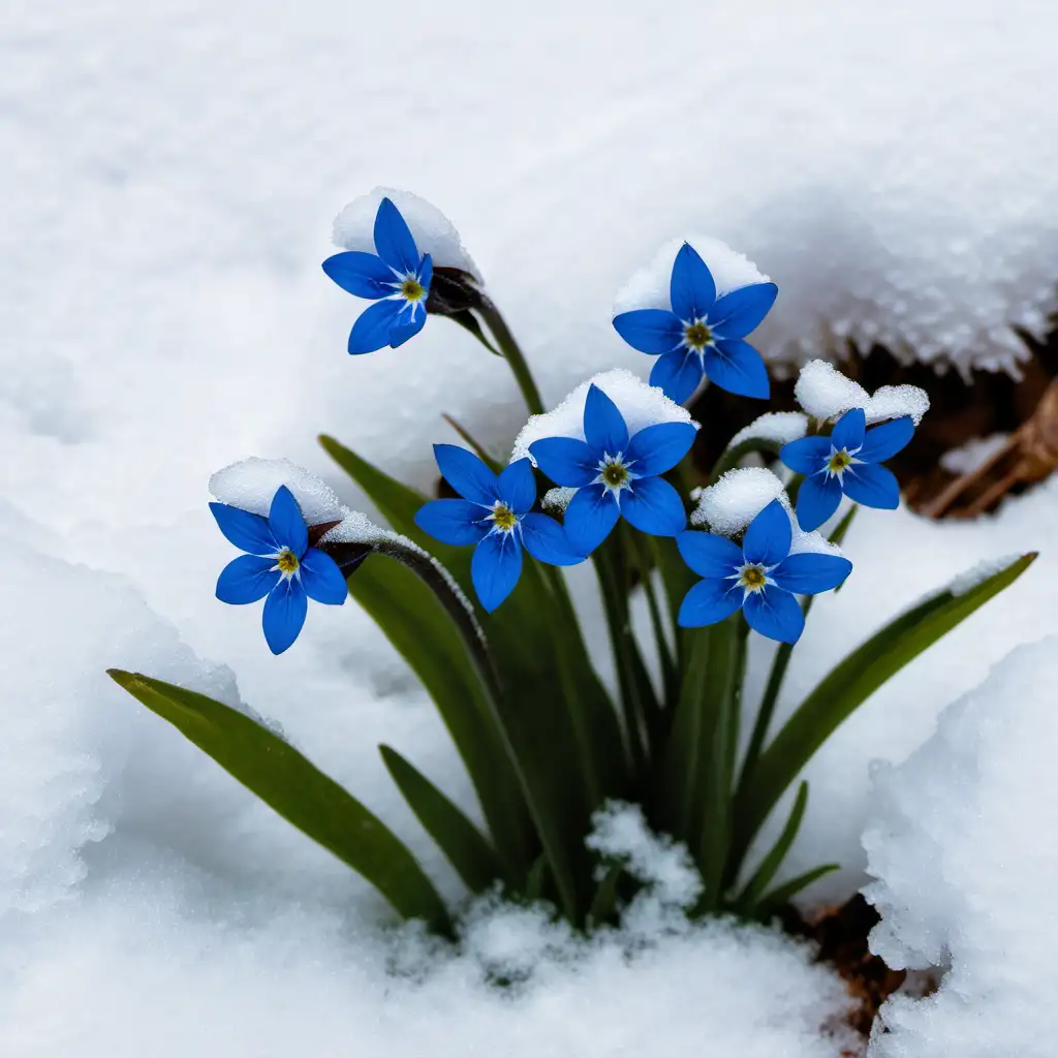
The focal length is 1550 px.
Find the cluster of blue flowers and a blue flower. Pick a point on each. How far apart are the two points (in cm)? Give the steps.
Cluster of blue flowers: pixel (587, 468), depth ≈ 21.7 cm
Blue flower: pixel (756, 576), depth ≈ 22.3 cm
Gap across the image ≈ 2.9 cm
Depth gap = 22.3 - 21.7 = 0.6 cm
Straight-line distance = sqrt(gap across the image^2 + depth gap^2) = sqrt(2.9^2 + 0.6^2) = 3.0 cm
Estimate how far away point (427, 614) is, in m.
0.30
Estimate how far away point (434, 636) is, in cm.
30.4
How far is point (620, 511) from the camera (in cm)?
21.9
